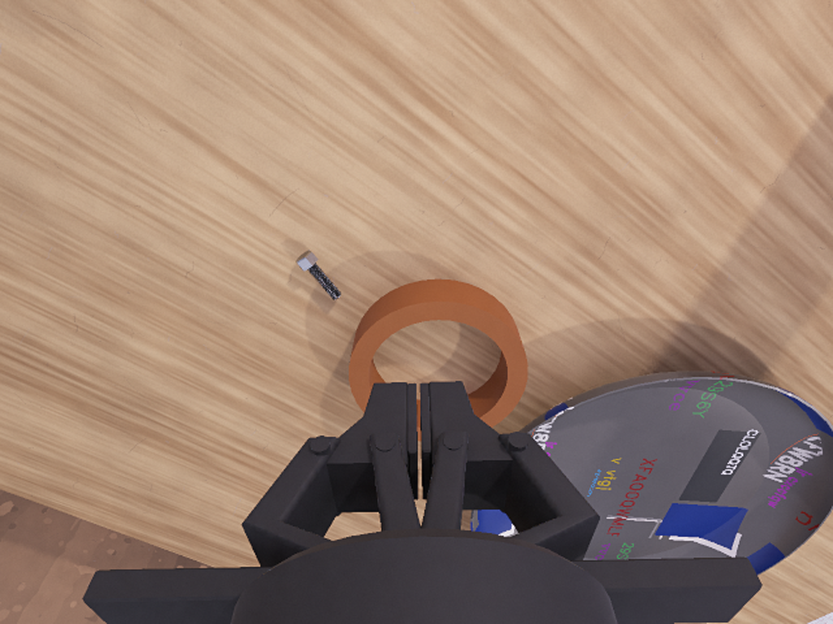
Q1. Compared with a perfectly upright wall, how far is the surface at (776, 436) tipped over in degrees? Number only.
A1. 64

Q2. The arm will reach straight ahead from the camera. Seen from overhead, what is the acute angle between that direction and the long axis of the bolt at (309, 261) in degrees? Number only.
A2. 33

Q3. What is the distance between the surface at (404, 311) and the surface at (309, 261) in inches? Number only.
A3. 2

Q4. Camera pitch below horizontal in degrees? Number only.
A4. 59

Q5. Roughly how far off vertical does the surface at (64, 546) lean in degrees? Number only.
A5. 0

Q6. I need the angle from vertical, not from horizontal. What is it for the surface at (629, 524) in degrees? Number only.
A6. 90

